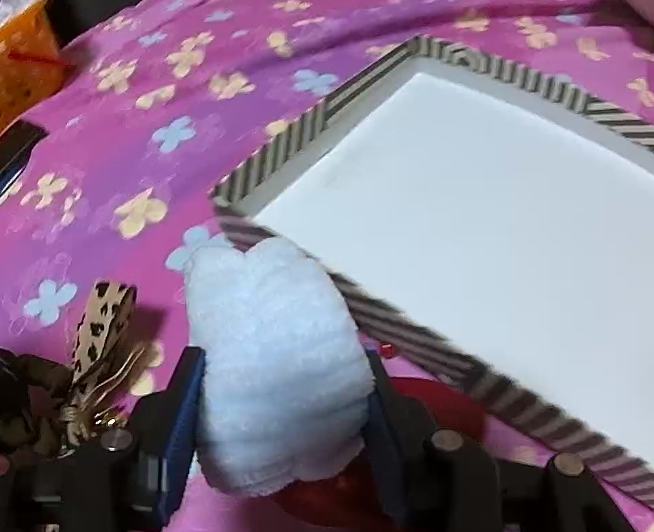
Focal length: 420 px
Work out how far pixel 298,77 is from the camera's viewpoint. Answer: 34.1 cm
Checking: how far is pixel 346,14 from my camera right now? Answer: 36.6 cm
What is the distance between pixel 66,37 and pixel 131,483, measured point to point? Answer: 142.8 cm
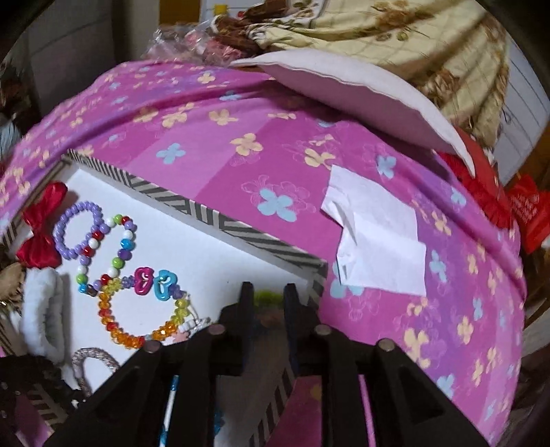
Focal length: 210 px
Work out how far pixel 182,254 is from the camera's viewpoint. Answer: 16.1 cm
Checking: how far is pixel 127,243 from my camera right now? Answer: 15.0 cm
What is the distance between pixel 182,254 and pixel 127,243, measured point to point? Answer: 5.0 cm
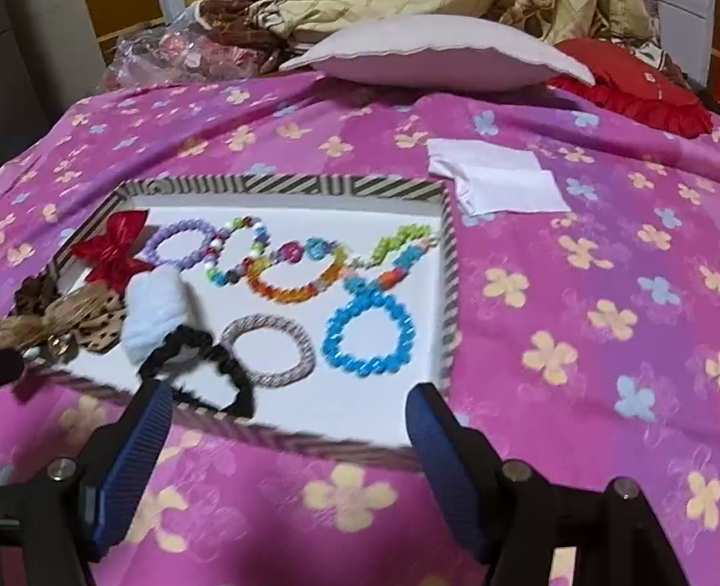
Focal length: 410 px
Work out how far pixel 514,157 is from the camera's viewpoint. Answer: 42.7 cm
Checking: how far is pixel 570,576 from my camera right now? Answer: 15.4 cm
What is the distance between pixel 43,504 and pixel 67,49, measured point to point? Answer: 187.6 cm
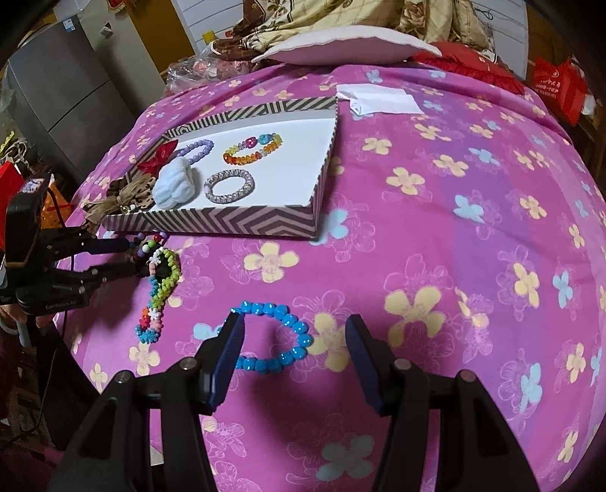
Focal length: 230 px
Work out how far pixel 434,192 is from the camera's viewpoint. Answer: 19.0 cm
Checking: how far is pixel 484,222 from my camera right now? Answer: 16.0 cm
What is the distance between pixel 171,105 and pixel 484,222, measured point to point? Answer: 91.9 cm
